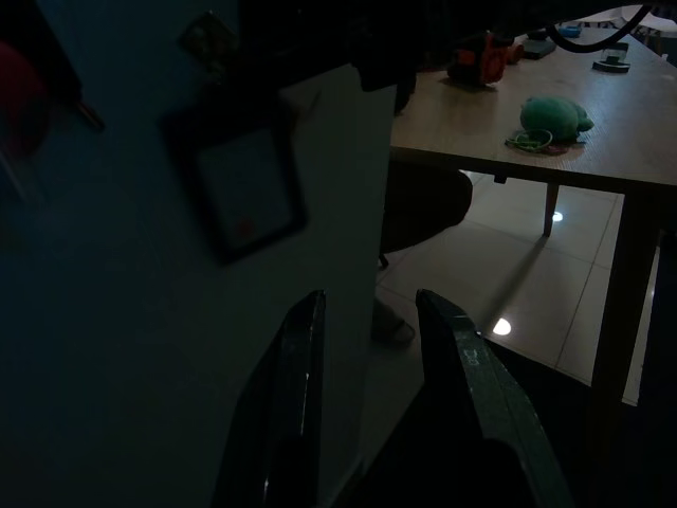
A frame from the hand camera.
depth to the spot at (603, 60): 34 in
the spot at (326, 123) camera range: 14 in
farther object (the spot at (280, 241) | the spot at (368, 458)): the spot at (368, 458)
